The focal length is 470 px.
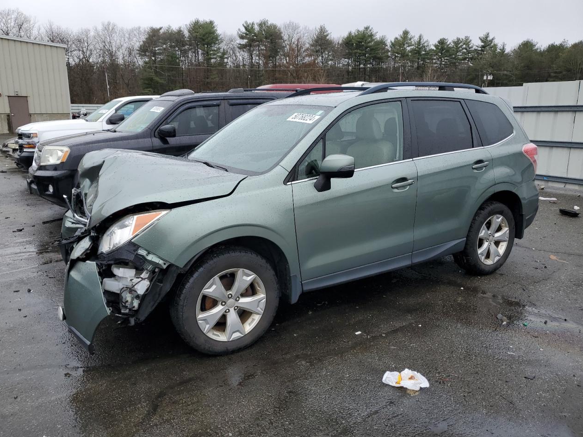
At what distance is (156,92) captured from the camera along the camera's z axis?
199ft

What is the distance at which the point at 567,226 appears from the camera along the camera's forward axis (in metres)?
7.36

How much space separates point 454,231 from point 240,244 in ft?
7.49

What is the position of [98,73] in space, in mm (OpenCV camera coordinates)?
(-26157, -19609, 63997)

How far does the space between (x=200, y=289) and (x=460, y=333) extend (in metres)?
2.18

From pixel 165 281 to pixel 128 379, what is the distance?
73cm

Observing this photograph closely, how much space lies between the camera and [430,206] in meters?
4.34

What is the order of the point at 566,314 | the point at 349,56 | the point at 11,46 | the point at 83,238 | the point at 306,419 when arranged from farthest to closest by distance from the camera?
the point at 349,56 → the point at 11,46 → the point at 566,314 → the point at 83,238 → the point at 306,419

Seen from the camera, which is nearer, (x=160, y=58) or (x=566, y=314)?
(x=566, y=314)

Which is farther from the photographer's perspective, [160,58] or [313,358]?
[160,58]

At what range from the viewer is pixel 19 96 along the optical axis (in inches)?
1151

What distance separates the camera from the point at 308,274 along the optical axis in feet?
12.2

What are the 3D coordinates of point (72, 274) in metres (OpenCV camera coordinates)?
(-1.50, 0.38, 3.24)

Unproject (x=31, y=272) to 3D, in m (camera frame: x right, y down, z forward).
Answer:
(-2.89, 0.60, 5.27)

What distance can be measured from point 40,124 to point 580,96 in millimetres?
11823

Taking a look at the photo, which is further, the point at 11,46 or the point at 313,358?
the point at 11,46

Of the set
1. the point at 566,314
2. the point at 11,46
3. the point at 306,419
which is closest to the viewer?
the point at 306,419

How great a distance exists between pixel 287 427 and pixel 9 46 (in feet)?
107

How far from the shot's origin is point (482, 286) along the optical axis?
4933mm

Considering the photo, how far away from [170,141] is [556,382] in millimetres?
5794

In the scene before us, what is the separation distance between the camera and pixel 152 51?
67297 millimetres

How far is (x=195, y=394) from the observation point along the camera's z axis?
9.95 ft

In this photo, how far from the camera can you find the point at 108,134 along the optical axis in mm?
7204
